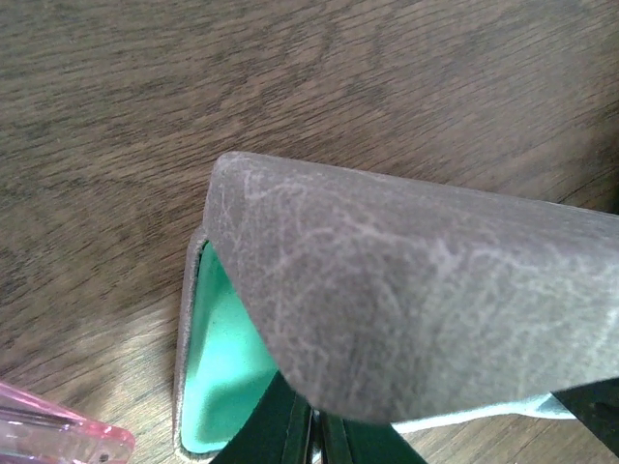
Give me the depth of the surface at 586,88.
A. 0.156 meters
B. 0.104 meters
A
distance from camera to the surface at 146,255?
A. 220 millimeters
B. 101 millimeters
B
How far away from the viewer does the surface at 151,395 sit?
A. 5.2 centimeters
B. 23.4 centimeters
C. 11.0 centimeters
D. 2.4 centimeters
C
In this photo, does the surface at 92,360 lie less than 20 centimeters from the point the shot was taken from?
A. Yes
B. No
A
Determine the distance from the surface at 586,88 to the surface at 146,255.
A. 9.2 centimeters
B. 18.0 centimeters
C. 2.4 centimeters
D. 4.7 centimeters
B
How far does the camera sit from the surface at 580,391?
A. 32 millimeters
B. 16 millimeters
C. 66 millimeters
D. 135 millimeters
D
